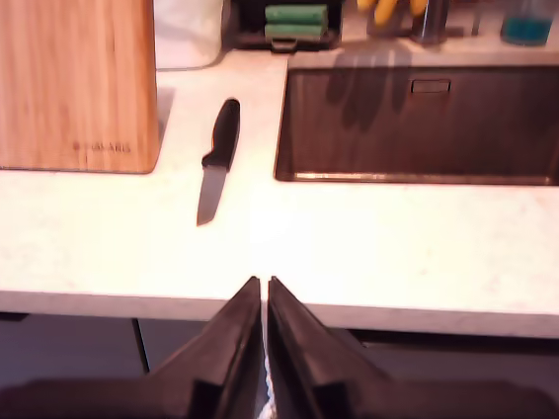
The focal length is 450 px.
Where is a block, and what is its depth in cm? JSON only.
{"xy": [41, 54], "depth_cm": 35.8}
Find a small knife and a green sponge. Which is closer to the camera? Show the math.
Small knife: pixel (218, 160), depth ≈ 36.9 cm
Green sponge: pixel (295, 20), depth ≈ 68.0 cm
Compare the depths: 36.9 < 68.0
Closer: small knife
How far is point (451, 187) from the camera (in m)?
0.340
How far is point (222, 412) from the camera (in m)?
0.074
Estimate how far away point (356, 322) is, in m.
0.241
